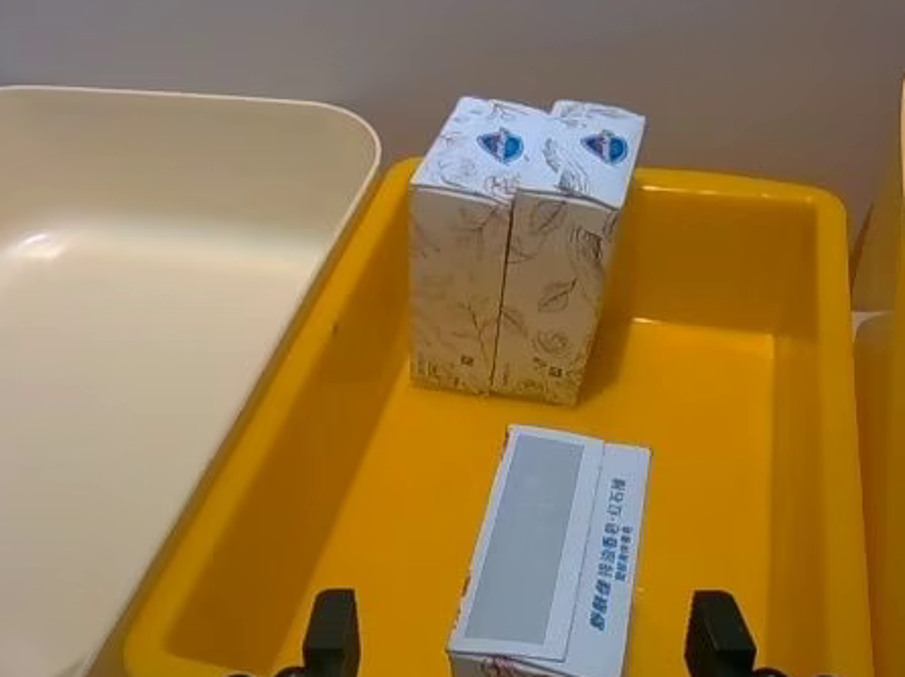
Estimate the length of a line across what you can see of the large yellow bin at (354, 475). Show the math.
Real size ≈ 18.0 cm
Edges: (212, 474), (859, 499)
Apparent size = √((859 - 212)² + (499 - 474)²) = 647 px
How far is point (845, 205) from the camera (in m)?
0.326
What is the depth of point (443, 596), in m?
0.280
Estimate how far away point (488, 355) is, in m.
0.315
